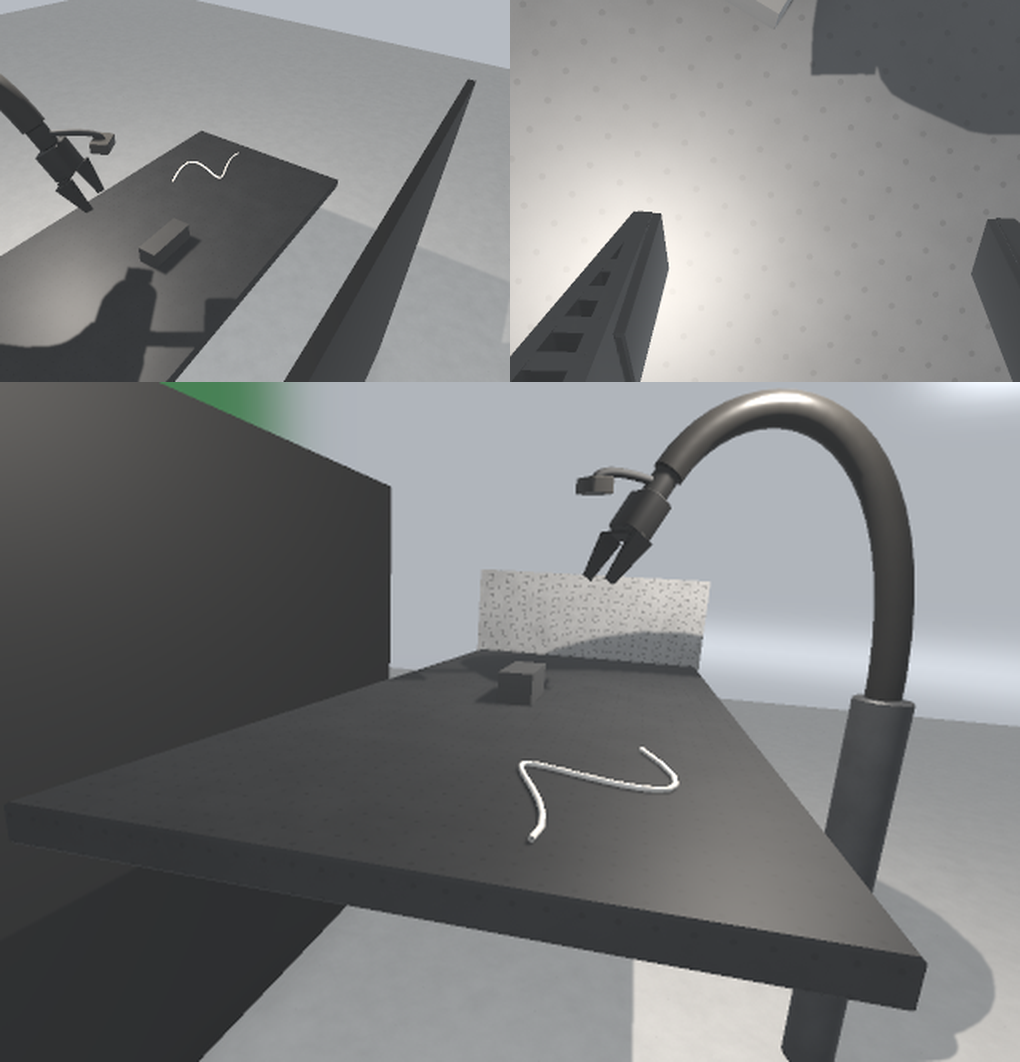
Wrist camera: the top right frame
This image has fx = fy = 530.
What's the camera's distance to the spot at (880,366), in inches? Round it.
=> In this image, the depth of the spot at (880,366) is roughly 13 inches.
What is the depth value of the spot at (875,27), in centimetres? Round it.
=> Looking through the camera, the spot at (875,27) is about 30 centimetres away.
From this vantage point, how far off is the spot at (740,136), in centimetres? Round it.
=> Looking through the camera, the spot at (740,136) is about 30 centimetres away.
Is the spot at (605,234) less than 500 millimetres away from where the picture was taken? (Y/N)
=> Y
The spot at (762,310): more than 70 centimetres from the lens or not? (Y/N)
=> N
